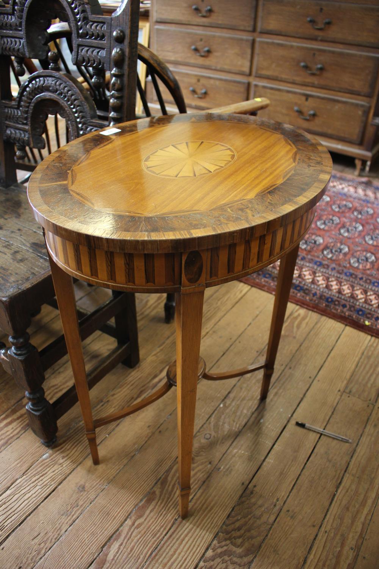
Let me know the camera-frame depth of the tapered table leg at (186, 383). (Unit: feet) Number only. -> 4.5
